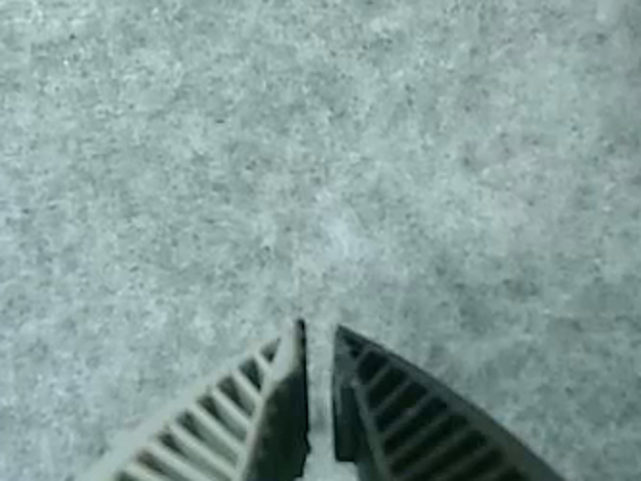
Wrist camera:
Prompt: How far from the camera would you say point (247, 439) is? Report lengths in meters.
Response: That's 0.101 meters.

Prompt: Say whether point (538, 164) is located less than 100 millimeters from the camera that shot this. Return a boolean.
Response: False

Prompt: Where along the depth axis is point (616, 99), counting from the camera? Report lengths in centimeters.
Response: Somewhere near 16.9 centimeters.

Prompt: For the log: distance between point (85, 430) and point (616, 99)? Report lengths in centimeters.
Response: approx 12.2 centimeters

